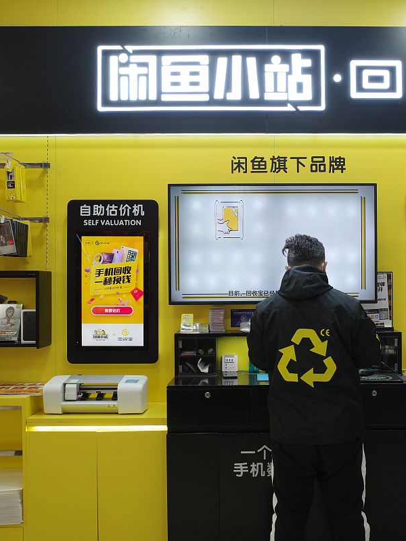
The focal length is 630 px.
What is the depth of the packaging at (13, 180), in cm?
334.4
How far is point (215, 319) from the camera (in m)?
3.405
